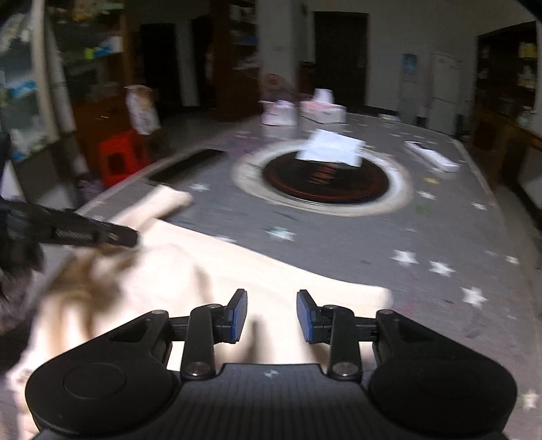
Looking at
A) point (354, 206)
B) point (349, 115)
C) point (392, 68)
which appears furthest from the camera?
point (392, 68)

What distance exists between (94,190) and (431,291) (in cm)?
192.3

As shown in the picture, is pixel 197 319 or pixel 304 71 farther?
pixel 304 71

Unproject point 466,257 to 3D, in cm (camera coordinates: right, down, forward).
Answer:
(23.7, 2.8, 23.7)

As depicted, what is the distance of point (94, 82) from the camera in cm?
150.9

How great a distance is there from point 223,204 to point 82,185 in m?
1.637

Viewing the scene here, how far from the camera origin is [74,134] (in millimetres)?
1336

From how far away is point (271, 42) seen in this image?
3183mm

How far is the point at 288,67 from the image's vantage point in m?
3.369

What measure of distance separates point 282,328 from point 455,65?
15.005ft

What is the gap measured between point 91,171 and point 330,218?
1.976 meters

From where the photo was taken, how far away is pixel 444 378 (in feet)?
0.141

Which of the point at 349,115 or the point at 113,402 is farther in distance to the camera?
the point at 349,115

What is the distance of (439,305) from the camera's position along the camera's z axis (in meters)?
0.192

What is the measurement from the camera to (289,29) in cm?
296.9

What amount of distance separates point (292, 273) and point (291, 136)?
45.8 centimetres

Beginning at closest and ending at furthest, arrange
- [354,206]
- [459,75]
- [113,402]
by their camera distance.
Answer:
[113,402] < [354,206] < [459,75]

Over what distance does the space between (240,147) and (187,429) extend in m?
0.551

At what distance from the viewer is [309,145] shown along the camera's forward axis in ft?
1.705

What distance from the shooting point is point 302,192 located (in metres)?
0.367

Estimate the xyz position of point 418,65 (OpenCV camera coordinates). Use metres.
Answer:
(2.514, -2.876, 2.998)

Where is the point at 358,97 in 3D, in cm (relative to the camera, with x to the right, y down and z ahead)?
(158.8, -247.4, 386.6)
